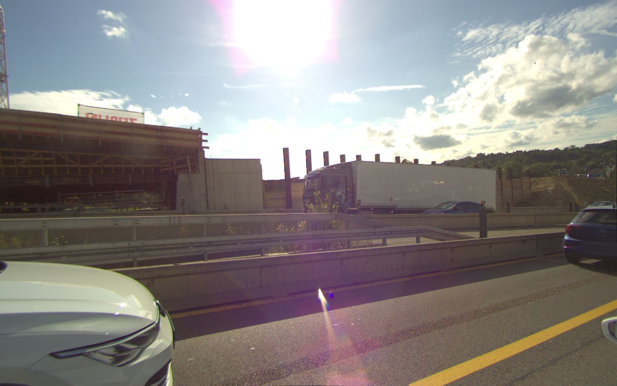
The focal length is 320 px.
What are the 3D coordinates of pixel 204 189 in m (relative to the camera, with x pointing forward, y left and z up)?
(23.33, 7.87, 0.42)

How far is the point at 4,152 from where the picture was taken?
20.3 meters

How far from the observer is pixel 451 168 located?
80.6ft

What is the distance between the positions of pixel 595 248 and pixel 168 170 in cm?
2537

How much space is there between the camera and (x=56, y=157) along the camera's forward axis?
21.4 metres

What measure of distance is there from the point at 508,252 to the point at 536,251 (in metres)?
1.19

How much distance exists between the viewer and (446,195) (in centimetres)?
2437

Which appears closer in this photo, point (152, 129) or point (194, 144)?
point (152, 129)

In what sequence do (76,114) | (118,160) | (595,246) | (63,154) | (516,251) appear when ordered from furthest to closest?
(118,160) > (63,154) > (76,114) > (516,251) > (595,246)

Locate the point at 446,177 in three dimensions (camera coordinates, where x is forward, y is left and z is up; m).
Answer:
(24.41, -10.49, 1.33)

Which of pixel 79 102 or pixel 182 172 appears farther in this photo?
pixel 182 172

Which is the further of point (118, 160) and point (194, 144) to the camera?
point (118, 160)

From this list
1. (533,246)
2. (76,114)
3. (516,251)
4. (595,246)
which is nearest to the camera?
(595,246)

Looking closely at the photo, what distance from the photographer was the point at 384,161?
2206 cm

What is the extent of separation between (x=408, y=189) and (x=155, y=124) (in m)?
17.9

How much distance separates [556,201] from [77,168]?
55.0 metres

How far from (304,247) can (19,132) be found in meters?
18.0

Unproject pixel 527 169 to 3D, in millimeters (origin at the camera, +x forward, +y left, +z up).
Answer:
(51342, -35076, 4106)

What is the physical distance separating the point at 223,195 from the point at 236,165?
8.19ft

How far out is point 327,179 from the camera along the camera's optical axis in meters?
20.4

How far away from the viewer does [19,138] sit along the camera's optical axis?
61.1 feet

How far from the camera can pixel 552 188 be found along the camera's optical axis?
47.1m

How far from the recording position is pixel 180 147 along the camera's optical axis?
21.5 m
